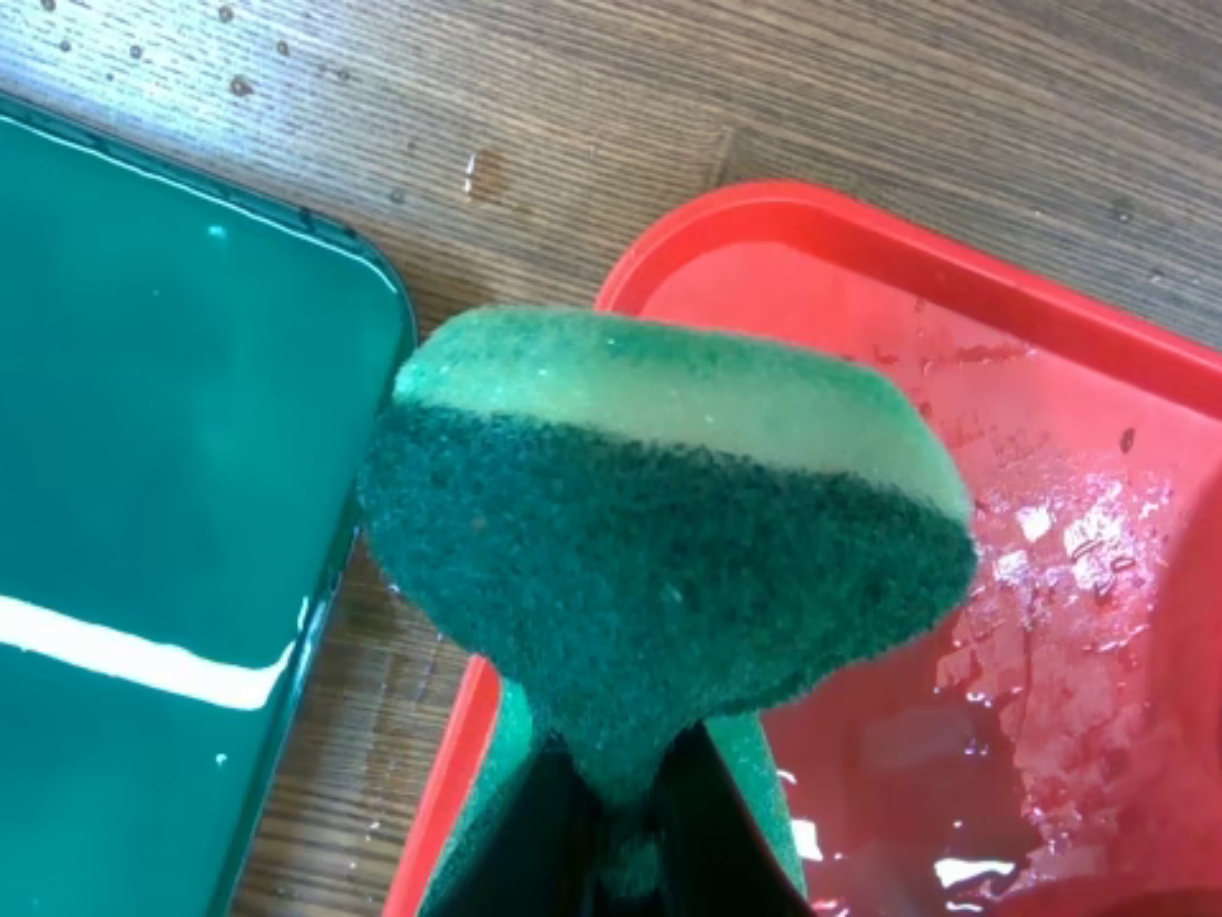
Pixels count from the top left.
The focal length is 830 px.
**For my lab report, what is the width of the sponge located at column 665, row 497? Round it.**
Close to 5 cm.

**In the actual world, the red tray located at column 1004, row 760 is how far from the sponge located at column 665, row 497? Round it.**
Best guess: 26 cm.

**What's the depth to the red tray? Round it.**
It's roughly 27 cm from the lens.

